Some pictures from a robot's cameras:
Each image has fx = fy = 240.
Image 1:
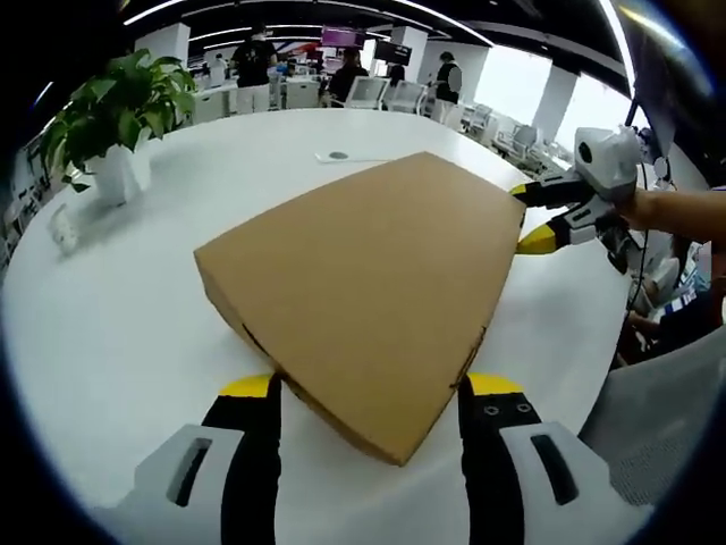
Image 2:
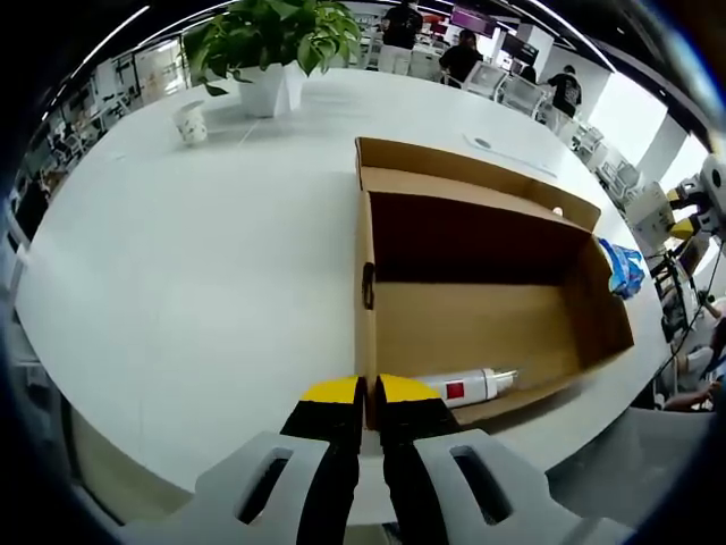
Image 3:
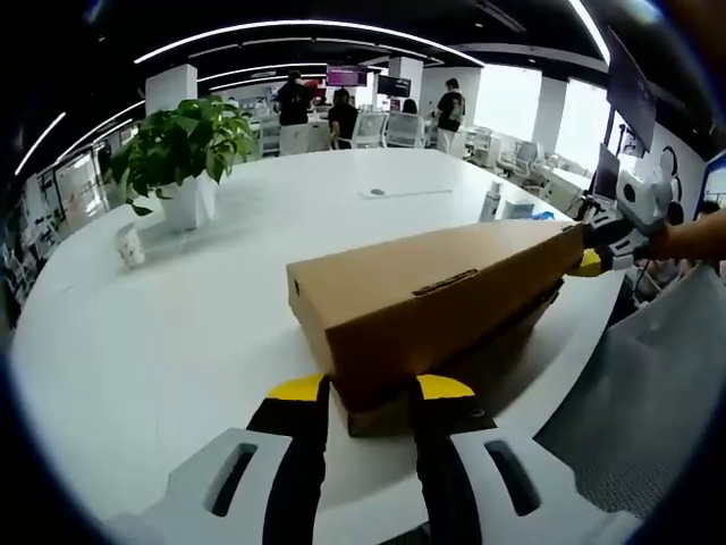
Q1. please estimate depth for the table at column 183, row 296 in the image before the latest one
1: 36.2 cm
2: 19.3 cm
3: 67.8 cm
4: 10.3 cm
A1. 2

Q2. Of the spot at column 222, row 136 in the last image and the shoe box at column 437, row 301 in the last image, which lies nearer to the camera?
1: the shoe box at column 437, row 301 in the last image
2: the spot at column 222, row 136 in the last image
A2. 1

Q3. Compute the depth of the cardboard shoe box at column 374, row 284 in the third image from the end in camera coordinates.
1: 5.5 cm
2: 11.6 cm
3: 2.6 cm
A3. 2

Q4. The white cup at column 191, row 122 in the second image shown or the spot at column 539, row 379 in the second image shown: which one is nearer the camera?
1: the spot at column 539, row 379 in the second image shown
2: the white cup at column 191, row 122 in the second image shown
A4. 1

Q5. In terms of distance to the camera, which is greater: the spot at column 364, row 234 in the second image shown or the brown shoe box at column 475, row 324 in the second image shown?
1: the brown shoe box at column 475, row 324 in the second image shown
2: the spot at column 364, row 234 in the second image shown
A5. 1

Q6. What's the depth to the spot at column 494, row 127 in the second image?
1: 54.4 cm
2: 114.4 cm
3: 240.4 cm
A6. 1

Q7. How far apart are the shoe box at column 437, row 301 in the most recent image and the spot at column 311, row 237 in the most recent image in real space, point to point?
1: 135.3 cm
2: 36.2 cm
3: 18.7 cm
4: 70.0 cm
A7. 2

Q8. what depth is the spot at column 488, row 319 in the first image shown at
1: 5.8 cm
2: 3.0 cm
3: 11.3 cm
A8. 3

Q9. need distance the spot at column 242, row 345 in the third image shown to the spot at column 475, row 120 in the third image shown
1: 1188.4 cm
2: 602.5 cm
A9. 2

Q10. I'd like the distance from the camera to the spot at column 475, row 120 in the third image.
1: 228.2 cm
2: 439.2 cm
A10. 2

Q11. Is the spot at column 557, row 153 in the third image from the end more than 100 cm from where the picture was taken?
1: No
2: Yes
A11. 2

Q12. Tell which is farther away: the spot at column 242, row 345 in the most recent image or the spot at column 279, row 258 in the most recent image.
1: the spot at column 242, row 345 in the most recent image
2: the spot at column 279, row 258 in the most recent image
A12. 2

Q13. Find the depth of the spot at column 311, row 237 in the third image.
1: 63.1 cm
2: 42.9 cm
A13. 2

